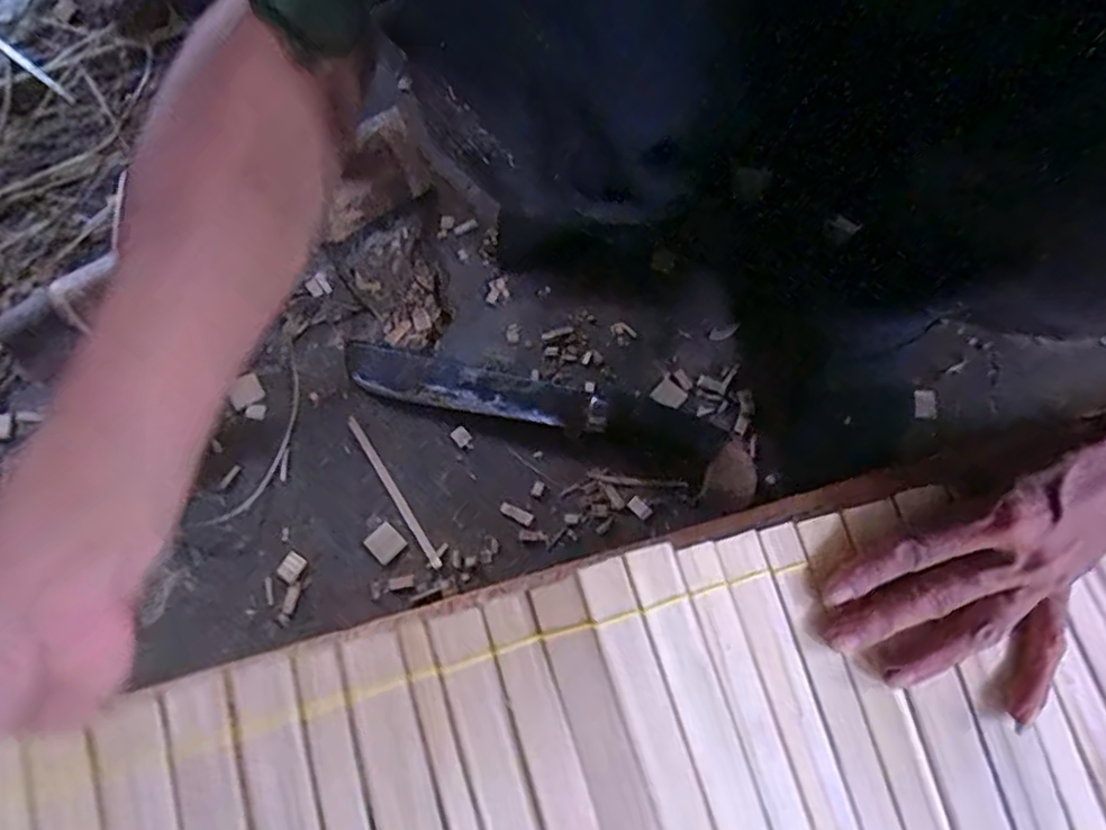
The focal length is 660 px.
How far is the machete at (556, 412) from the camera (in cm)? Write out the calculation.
Edges: (350, 343), (758, 479)
True size ≈ 33.5 cm
Size in pixels = sqrt((758 - 350)^2 + (479 - 343)^2) = 430 px
Distance from the camera = focal length * true size / size in pixels = 660 * 33.5 / 430 = 51.4 cm
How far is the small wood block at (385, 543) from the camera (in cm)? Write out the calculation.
Edges: (372, 556), (398, 531)
True size ≈ 2.7 cm
Size in pixels = sqrt((398 - 372)^2 + (556 - 531)^2) = 36 px
Distance from the camera = focal length * true size / size in pixels = 660 * 2.7 / 36 = 49.5 cm
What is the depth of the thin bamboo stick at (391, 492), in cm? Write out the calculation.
Edges: (350, 416), (439, 569)
True size ≈ 13.5 cm
Size in pixels = sqrt((439 - 350)^2 + (569 - 416)^2) = 177 px
Distance from the camera = focal length * true size / size in pixels = 660 * 13.5 / 177 = 50.3 cm
